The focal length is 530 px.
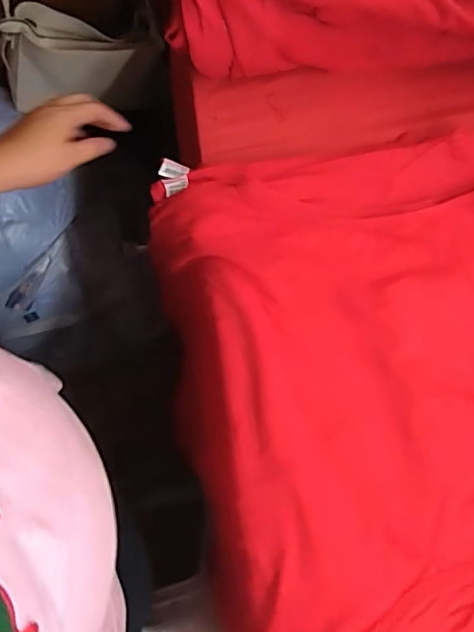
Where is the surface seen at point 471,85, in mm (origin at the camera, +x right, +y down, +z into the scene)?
(309, -304, 637)

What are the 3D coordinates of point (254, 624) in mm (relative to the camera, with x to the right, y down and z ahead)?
(17, 273, 581)

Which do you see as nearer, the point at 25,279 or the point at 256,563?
the point at 256,563

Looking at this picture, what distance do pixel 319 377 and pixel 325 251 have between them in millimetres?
133

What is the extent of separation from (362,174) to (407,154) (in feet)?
0.200

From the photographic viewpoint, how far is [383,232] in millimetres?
596

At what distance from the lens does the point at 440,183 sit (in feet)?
1.953

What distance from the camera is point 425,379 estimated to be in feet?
1.911

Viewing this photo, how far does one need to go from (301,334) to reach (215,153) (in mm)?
234

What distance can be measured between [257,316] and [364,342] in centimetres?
11.7

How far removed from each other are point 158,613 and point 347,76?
0.741 m

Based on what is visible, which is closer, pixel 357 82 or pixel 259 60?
pixel 259 60

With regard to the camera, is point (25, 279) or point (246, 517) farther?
point (25, 279)

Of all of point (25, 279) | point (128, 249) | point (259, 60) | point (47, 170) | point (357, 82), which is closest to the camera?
point (47, 170)

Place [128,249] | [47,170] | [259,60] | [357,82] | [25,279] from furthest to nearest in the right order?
[128,249], [25,279], [357,82], [259,60], [47,170]

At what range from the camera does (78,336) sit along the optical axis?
1.181 metres

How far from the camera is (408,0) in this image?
1.635 feet

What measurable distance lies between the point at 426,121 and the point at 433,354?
293mm

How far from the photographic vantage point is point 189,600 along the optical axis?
81.9cm

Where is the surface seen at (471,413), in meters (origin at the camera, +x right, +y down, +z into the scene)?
(0.242, 0.089, 0.580)

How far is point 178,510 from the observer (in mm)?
1212

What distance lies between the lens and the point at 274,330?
58.2 cm

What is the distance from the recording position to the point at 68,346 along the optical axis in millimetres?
1184
